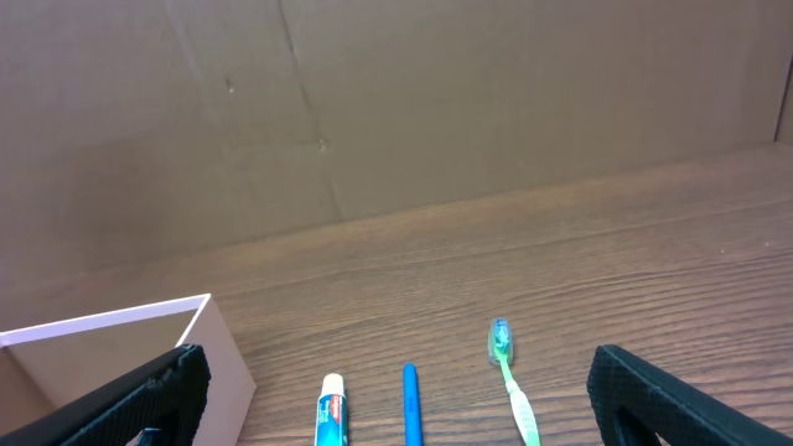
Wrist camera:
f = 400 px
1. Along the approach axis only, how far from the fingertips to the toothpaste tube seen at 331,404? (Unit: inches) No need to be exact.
6 in along the approach axis.
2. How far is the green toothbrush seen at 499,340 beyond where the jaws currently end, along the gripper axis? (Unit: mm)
Around 184 mm forward.
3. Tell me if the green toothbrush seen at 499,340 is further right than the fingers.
yes
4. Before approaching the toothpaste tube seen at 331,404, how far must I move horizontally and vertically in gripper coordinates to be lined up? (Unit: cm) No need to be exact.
To line the gripper up with the toothpaste tube seen at 331,404 in its own frame, it should move 5 cm to the left and 18 cm down.
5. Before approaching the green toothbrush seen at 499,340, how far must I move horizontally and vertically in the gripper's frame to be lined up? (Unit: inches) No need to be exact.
Go 3 in to the right and 6 in down.
